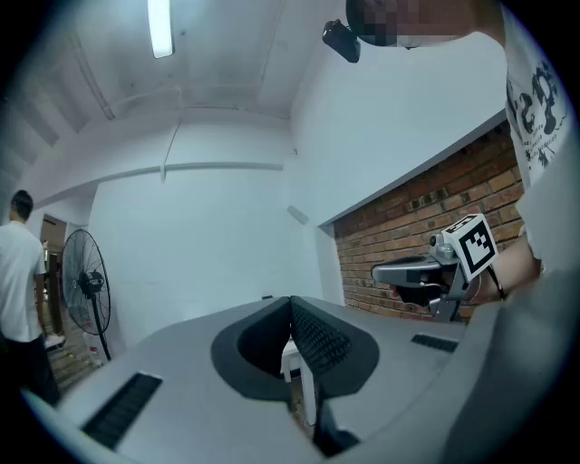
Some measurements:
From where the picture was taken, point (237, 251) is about 116.4 centimetres away.
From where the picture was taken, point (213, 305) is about 96.9 centimetres away.
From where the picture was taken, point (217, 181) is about 127.2 centimetres away.
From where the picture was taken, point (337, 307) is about 8.2 centimetres away.
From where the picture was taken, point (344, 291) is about 115.8 centimetres away.
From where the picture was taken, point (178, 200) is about 109.8 centimetres away.
